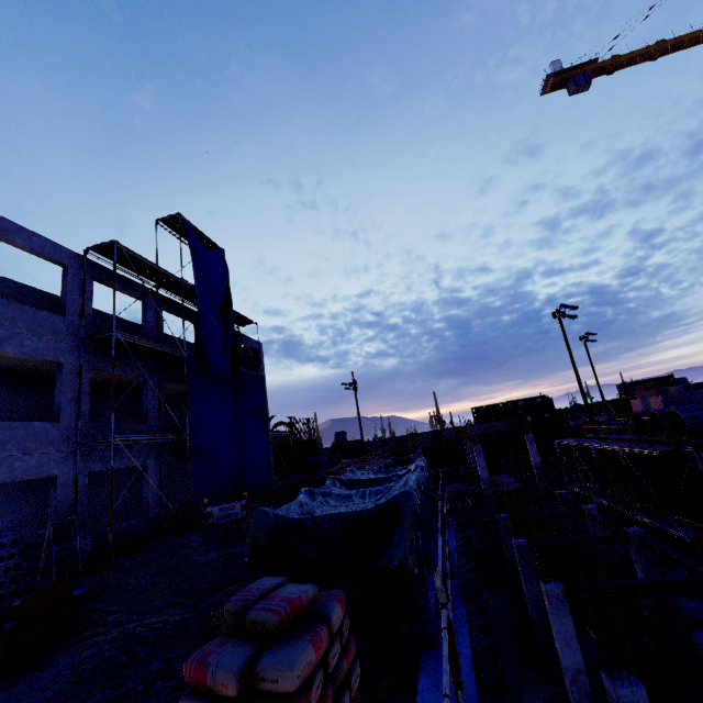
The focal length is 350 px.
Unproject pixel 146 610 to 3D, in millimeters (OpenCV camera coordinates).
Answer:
(-4064, 5131, 6973)

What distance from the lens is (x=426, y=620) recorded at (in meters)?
4.39

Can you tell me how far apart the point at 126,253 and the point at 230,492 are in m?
12.6

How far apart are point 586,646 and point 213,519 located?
1799cm

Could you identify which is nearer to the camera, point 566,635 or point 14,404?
point 566,635

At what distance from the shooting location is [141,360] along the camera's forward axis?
16.7 metres

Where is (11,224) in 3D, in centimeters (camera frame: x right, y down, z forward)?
(-1186, -442, 1226)

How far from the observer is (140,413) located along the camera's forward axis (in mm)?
20953

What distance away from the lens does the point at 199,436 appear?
16.9 meters

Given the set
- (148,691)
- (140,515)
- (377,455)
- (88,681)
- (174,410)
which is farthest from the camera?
(377,455)

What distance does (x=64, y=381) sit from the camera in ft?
42.4

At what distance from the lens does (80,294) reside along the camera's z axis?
563 inches

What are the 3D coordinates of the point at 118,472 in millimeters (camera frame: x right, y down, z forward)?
(-12462, 6480, 18766)

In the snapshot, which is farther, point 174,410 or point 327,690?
point 174,410

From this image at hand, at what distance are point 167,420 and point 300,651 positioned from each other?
2355cm

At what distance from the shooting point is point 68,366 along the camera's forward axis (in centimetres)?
1321

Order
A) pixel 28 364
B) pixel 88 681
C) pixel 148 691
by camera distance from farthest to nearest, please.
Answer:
pixel 28 364, pixel 88 681, pixel 148 691

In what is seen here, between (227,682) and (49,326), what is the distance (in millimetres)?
14787

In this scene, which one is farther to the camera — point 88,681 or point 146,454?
point 146,454

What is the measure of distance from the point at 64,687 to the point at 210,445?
13163mm

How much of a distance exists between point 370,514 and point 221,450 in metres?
15.6

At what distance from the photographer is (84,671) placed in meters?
5.06

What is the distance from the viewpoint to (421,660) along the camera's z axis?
4.14 m
